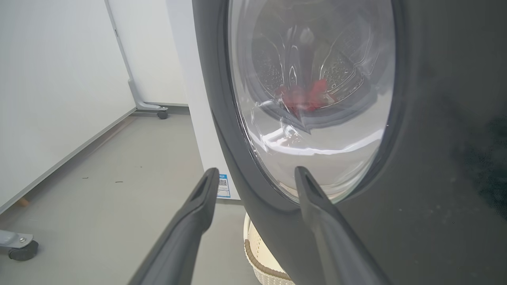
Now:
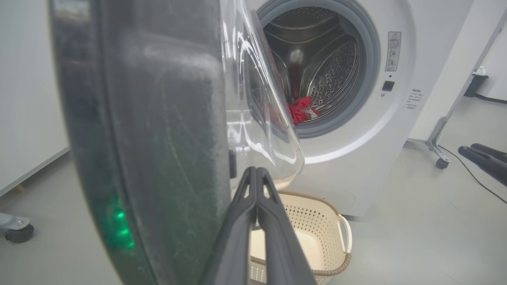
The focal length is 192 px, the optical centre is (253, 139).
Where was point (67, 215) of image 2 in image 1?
[73, 228]
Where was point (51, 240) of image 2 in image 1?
[57, 255]
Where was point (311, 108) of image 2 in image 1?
[327, 92]
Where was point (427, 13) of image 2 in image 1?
out of view
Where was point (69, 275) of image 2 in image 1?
out of view
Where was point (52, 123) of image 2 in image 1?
[50, 132]
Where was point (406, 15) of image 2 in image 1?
out of view
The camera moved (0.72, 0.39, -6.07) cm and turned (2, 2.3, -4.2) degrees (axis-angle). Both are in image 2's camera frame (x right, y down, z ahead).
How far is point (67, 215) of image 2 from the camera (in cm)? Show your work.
Same point in image 1: (73, 228)
Lens distortion: too large to triangulate
Depth ≈ 58.0 cm
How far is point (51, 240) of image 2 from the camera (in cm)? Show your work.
Same point in image 1: (57, 255)
Lens distortion: too large to triangulate
Depth ≈ 51.0 cm
